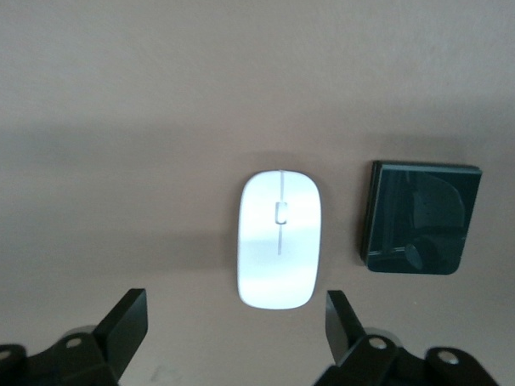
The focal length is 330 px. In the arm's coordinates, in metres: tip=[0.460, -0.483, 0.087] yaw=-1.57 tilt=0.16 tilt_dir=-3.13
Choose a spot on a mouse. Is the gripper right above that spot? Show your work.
Mouse: pixel (280, 209)
Where the gripper would land: (241, 249)
Error right in the image ≈ 0.027 m
Error up in the image ≈ 0.030 m
Image right, in the arm's axes = (cos(yaw), sin(yaw)) = (cos(-1.57), sin(-1.57)) = (0.001, -1.000)
Image up, in the arm's axes = (-sin(yaw), cos(yaw)) = (1.000, 0.001)
Move = error right × image right + error up × image up = 0.027 × (0.001, -1.000) + 0.030 × (1.000, 0.001) = (0.030, -0.027) m
Target = tip + move = (0.460, -0.483) + (0.030, -0.027) = (0.490, -0.510) m
Distance to move = √(0.030² + (-0.027)²) = 0.040 m
Lined up (within 0.02 m)? 0.040 ≥ 0.02, so no
